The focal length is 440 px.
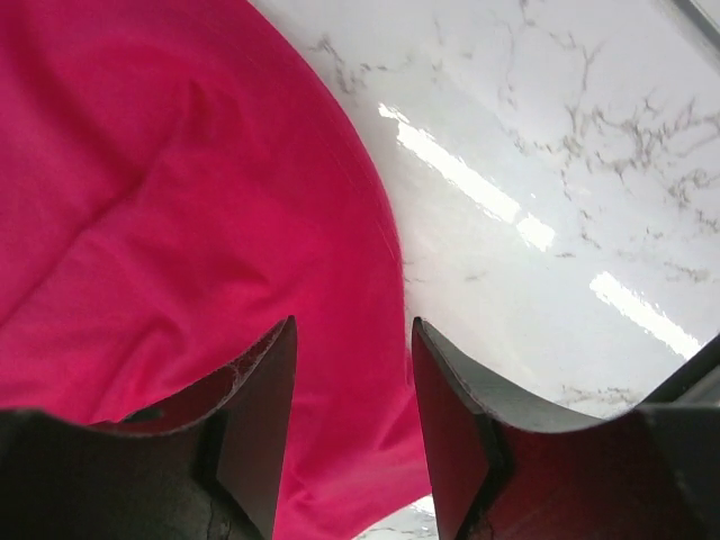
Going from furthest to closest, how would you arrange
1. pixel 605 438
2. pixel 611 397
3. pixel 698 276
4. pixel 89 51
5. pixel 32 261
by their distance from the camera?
1. pixel 611 397
2. pixel 698 276
3. pixel 32 261
4. pixel 89 51
5. pixel 605 438

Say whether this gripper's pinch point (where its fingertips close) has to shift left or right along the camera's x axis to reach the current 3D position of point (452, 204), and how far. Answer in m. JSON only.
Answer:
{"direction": "right", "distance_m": 0.046}

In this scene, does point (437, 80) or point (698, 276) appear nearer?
point (437, 80)

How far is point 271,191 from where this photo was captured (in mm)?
194

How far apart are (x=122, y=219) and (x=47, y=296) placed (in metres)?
0.057

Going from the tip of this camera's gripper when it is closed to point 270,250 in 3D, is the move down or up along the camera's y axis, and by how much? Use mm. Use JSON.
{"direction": "up", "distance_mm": 30}

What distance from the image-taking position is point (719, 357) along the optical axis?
247mm

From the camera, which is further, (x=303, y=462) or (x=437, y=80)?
(x=303, y=462)

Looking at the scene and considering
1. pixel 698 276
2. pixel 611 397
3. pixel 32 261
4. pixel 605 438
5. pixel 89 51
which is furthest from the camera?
pixel 611 397

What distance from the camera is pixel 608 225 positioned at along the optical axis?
0.686 feet

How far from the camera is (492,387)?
0.089 m

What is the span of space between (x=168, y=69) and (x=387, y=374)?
0.169m

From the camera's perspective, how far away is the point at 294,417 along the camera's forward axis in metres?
0.232

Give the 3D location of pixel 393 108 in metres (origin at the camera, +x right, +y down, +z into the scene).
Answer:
(0.015, -0.069, 0.186)

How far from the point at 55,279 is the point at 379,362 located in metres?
0.159

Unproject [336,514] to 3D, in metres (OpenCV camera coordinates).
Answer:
(-0.013, 0.147, 0.263)

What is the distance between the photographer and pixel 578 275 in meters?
0.219

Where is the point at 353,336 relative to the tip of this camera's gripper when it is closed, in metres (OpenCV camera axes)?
(0.000, 0.012, 0.071)

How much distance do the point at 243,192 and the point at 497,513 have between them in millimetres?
163

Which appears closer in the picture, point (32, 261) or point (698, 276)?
point (32, 261)

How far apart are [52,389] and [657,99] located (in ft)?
1.051

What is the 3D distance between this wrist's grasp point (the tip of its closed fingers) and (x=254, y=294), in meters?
0.076

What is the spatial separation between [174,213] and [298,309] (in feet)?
0.234

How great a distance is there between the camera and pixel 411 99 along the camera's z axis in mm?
185

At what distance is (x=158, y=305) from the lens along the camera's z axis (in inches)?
8.17

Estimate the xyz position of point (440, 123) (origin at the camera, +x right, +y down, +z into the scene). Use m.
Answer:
(0.035, -0.064, 0.189)

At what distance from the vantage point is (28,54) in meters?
0.169
